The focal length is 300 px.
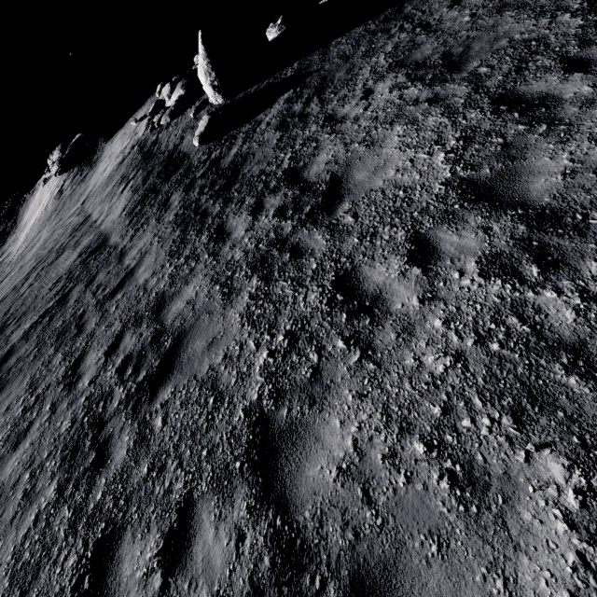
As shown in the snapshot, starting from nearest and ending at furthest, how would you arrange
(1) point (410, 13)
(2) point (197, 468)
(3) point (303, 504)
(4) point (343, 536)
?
1. (4) point (343, 536)
2. (3) point (303, 504)
3. (2) point (197, 468)
4. (1) point (410, 13)

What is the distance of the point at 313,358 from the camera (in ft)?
11.5

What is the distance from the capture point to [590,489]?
1884 mm

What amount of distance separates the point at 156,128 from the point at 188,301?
14530 mm

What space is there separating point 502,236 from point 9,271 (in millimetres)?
21637

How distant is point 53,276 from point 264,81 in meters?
10.8

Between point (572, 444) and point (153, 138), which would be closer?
point (572, 444)

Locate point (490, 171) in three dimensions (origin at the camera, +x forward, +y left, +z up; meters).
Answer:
(4.04, -2.60, 1.72)

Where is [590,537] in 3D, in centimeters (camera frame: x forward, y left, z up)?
(177, -172, -142)

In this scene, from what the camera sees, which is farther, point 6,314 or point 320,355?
point 6,314

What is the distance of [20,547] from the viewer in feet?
12.5

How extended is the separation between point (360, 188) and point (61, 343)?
768 centimetres

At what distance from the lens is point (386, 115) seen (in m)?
6.36

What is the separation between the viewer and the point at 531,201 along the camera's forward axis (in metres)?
3.46

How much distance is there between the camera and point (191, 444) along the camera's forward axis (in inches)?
141

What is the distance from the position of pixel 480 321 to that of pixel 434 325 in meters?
0.41

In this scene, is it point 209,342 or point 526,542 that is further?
point 209,342

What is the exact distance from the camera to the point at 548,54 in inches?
199

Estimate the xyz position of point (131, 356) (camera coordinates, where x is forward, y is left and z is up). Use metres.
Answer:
(5.38, 3.00, -1.05)

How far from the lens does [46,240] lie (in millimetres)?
15195

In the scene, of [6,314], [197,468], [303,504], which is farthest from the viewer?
[6,314]

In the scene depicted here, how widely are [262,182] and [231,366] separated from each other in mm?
5197

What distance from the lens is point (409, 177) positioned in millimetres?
4797
